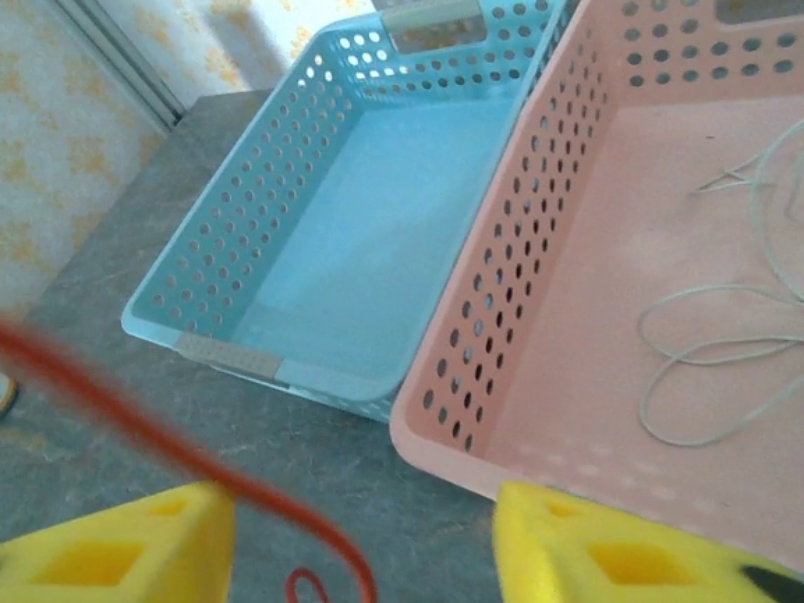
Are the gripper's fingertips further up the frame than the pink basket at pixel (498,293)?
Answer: No
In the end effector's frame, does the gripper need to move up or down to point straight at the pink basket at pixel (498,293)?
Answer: Down
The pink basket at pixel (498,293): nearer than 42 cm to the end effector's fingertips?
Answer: Yes
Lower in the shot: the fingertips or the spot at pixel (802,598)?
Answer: The spot at pixel (802,598)
